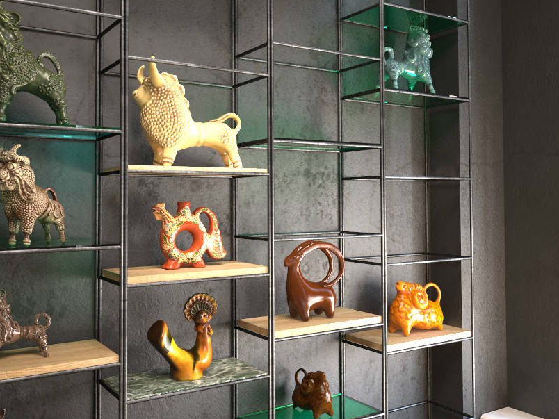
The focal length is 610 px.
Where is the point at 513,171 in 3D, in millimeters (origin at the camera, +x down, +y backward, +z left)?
(-176, -2786, -1076)

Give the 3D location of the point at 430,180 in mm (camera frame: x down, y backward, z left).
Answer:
(-134, -2785, -691)

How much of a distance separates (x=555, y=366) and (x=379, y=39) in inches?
62.1

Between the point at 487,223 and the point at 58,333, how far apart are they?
1.85m

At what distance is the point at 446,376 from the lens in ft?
9.09

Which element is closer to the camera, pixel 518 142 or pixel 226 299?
pixel 226 299

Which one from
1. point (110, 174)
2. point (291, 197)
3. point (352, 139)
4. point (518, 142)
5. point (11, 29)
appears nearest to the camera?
point (11, 29)

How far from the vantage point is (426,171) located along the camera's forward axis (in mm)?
2810

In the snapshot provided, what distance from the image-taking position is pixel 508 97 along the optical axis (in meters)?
2.80

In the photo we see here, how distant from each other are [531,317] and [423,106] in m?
1.06

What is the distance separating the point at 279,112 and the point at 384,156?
444 millimetres

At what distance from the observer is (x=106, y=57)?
205 centimetres

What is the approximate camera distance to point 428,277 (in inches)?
111

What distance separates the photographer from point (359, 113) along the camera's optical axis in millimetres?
2612

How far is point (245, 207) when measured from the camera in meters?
2.33

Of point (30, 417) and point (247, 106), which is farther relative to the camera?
point (247, 106)

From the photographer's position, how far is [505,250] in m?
2.83

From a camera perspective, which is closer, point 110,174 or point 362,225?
point 110,174

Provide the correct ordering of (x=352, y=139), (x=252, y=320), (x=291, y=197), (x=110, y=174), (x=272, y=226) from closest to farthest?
1. (x=110, y=174)
2. (x=272, y=226)
3. (x=252, y=320)
4. (x=291, y=197)
5. (x=352, y=139)

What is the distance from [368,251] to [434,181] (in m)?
0.46

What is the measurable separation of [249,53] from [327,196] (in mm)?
659

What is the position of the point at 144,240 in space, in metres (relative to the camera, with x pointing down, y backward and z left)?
(0.11, -2.13, 0.46)

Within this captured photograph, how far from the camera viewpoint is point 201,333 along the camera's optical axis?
2057 millimetres
